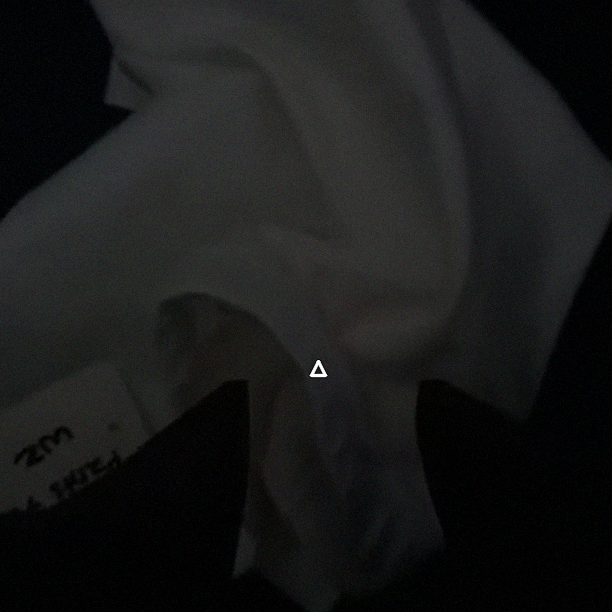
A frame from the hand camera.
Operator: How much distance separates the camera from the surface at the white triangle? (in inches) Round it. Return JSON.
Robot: {"answer_in": 5}
